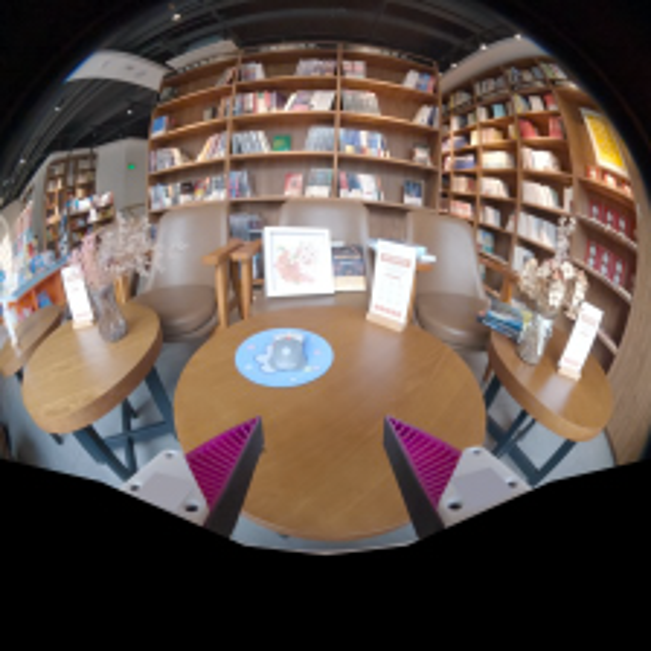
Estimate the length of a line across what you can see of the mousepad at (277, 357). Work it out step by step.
Real span ≈ 20.0 cm
Endpoints: (236, 357), (332, 357)
Span in the image = 332 − 236 = 96 px
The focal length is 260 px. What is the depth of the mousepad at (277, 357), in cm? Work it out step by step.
Distance = focal length × real span / span in the image = 260 × 20.0 / 96 = 54.2 cm
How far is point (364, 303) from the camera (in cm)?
100.6
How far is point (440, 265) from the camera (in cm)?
119.6
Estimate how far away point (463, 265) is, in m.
1.203
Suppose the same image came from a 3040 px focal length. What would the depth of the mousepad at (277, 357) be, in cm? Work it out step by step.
Distance = focal length × real span / span in the image = 3040 × 20.0 / 96 = 633.3 cm
